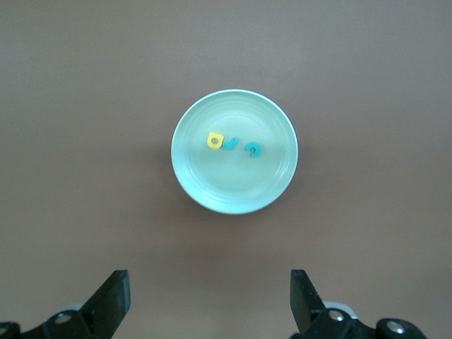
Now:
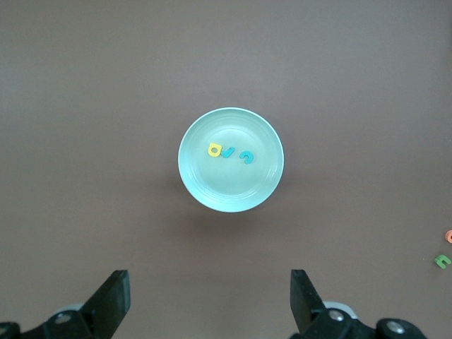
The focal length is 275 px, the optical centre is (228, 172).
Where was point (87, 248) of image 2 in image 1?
[70, 251]
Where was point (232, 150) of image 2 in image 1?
[236, 140]
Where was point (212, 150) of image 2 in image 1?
[213, 140]
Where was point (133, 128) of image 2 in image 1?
[117, 113]
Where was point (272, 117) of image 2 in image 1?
[285, 102]
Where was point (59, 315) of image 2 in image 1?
on the gripper
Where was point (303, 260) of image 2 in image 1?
[314, 265]
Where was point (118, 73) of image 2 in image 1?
[97, 44]
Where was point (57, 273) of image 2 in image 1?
[37, 277]
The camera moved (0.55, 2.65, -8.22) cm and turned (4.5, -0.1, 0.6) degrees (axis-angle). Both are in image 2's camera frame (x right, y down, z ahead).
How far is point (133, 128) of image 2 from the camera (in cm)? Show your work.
In image 1: (117, 113)
Lens distortion: small
Corrected for the turn = (117, 113) rotated by (-4.5, 0.1, -0.6) degrees = (119, 136)
Shift in x = 119 - 133 = -14 px
Pixels from centre = 119 - 228 = -109 px
Depth = (focal length × move right - pixels from centre × move ahead) / shift = (275 × 0.55 - (-109) × (-8.22)) / (-14) = (151.25 - 895.98) / (-14) = -744.73 / (-14) = 53.2 cm
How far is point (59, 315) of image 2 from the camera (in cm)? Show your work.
In image 1: it moves with the camera, so can't triangulate
Depth by eye ≈ 10.4 cm
